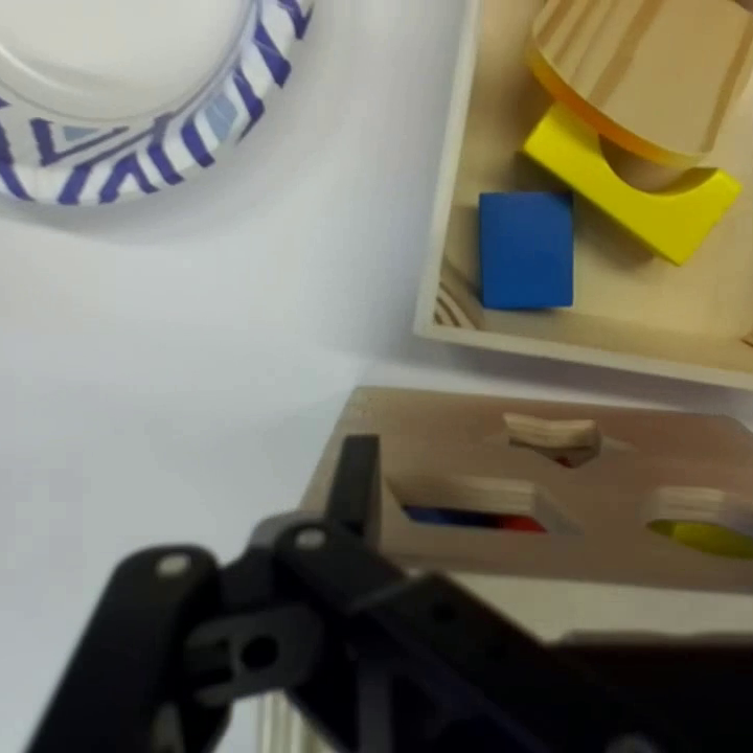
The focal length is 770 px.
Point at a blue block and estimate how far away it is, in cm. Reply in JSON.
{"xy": [524, 218], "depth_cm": 24.0}
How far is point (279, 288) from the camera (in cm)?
26.4
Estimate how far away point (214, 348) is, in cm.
27.0
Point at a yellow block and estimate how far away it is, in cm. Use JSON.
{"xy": [668, 215], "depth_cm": 22.6}
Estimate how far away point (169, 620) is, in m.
0.097
